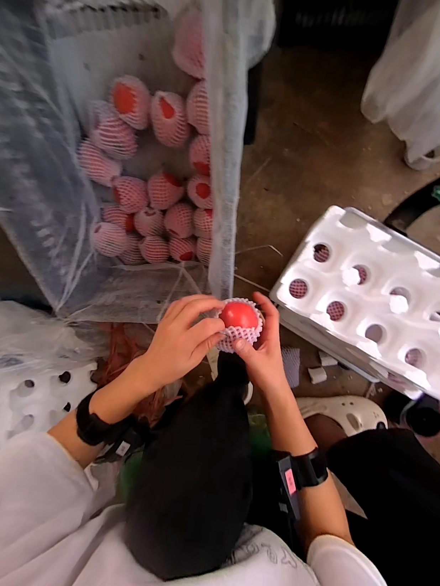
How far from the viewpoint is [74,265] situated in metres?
0.443

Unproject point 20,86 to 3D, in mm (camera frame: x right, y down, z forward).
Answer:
(-297, -308, 321)

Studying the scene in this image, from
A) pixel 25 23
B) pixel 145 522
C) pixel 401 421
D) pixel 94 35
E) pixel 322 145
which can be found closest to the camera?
pixel 145 522

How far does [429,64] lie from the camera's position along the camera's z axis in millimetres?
422

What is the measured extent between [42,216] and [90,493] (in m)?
0.417

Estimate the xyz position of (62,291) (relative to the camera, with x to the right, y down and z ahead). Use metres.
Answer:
(-0.314, -0.004, 0.427)

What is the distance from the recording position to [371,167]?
0.623 m

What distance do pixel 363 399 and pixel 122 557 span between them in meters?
0.617

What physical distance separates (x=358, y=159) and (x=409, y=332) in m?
0.523

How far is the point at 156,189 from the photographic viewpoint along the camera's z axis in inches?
18.21

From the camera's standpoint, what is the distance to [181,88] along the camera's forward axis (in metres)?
0.407

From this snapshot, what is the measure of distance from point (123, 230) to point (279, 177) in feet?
1.520

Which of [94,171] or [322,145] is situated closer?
[94,171]

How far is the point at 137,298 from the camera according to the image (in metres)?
0.455

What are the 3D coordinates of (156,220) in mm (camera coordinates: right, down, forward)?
(-152, -172, 514)

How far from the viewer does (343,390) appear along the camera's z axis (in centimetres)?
60.1

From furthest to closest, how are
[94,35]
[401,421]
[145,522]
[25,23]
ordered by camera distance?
[401,421] → [94,35] → [25,23] → [145,522]

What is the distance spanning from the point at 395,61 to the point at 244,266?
52.7 cm

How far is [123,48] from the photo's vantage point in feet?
1.232

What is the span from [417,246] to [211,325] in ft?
1.723

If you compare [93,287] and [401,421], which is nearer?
[93,287]

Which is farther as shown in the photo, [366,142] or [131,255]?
[366,142]

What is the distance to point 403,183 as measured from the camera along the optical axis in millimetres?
603
